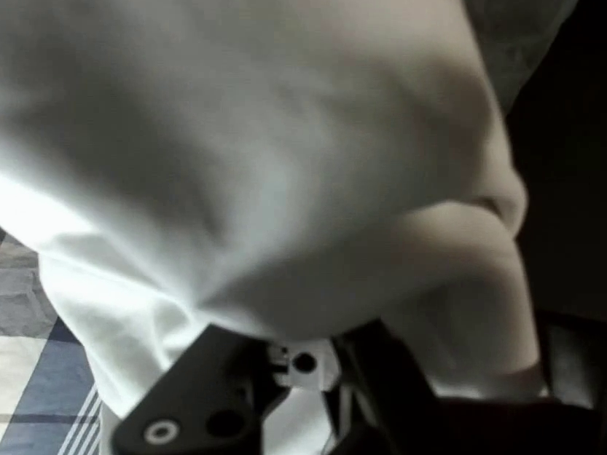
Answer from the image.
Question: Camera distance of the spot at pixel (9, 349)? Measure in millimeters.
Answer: 493 mm

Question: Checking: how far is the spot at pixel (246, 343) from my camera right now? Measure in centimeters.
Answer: 11.0 cm

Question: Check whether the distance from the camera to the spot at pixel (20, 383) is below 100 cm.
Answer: Yes

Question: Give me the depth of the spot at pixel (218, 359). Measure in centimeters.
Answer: 10.5 cm

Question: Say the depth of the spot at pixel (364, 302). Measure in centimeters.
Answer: 14.9 cm

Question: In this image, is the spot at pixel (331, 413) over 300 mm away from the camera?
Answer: No

